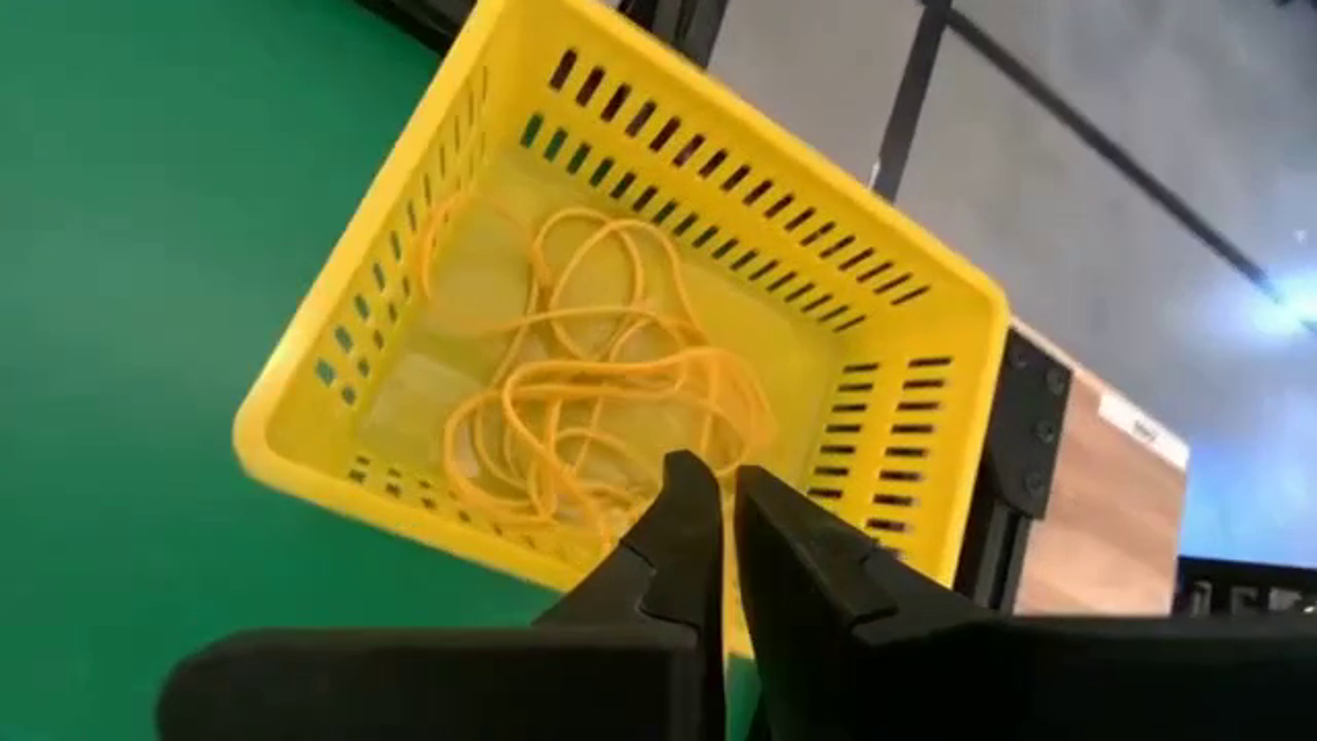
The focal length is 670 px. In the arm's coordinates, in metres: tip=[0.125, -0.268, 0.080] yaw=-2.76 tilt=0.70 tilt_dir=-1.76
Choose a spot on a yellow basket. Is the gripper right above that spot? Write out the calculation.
Yellow basket: at (338, 392)
Spot straight below the gripper: (585, 500)
Error right in the picture ≈ -0.061 m
Error up in the picture ≈ 0.020 m
Picture right, in the arm's axes = (cos(yaw), sin(yaw)) = (cos(-2.76), sin(-2.76)) = (-0.928, -0.372)
Picture up, in the arm's axes = (-sin(yaw), cos(yaw)) = (0.372, -0.928)
Move = error right · picture right + error up · picture up = -0.061 · (-0.928, -0.372) + 0.020 · (0.372, -0.928) = (0.064, 0.004) m
Goal = tip + move = (0.125, -0.268) + (0.064, 0.004) = (0.189, -0.264) m
Distance to move = √(0.064² + 0.004²) = 0.064 m
Lined up (within 0.02 m)? 0.064 ≥ 0.02, so no
